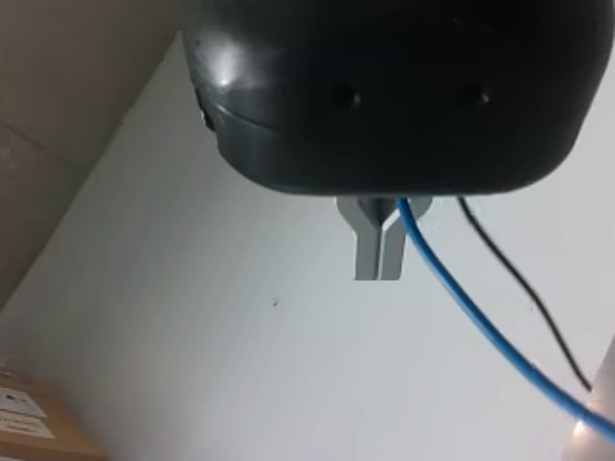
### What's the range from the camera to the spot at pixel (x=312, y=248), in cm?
135.3 centimeters.

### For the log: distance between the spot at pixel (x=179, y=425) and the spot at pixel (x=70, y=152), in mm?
1206 millimeters.

